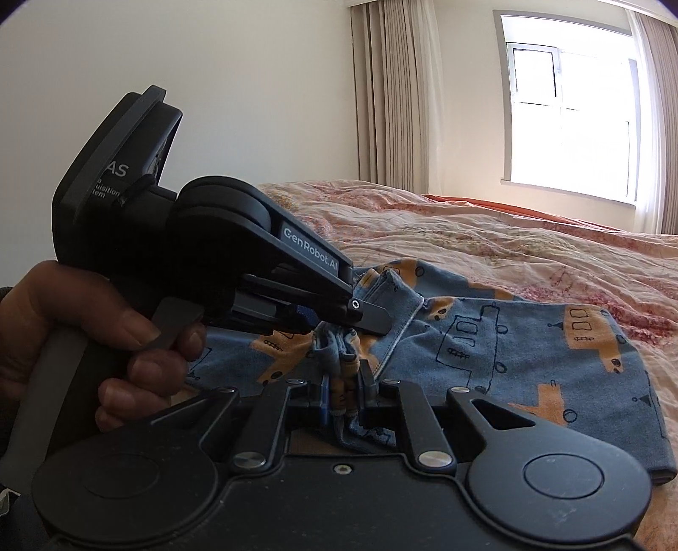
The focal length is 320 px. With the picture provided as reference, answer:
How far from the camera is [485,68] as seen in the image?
77.64 inches

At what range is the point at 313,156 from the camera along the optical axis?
7.328 feet

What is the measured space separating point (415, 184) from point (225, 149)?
1615mm

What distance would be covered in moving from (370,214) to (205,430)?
0.60m

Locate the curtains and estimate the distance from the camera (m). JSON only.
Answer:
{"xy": [390, 93], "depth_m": 2.352}

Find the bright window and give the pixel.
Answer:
(568,119)

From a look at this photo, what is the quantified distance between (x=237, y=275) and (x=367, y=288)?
132 millimetres

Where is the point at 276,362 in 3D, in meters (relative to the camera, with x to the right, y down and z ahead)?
(-0.041, 0.043, 0.192)

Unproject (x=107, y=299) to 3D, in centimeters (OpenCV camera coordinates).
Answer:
(-9.2, 0.3, 9.9)

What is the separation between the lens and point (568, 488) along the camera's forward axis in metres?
0.04

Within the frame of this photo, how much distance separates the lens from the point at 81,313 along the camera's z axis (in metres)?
0.09

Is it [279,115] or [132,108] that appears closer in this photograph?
[132,108]

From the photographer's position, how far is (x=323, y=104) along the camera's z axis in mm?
2191

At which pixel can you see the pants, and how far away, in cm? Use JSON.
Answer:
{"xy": [487, 339], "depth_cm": 19.4}

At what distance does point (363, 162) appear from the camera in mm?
2741

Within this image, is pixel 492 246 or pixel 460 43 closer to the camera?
pixel 492 246

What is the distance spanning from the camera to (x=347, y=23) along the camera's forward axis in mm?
2145

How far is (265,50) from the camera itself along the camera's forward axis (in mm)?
1577

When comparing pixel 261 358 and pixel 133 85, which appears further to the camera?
pixel 133 85

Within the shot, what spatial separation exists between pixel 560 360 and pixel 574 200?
2.67 m
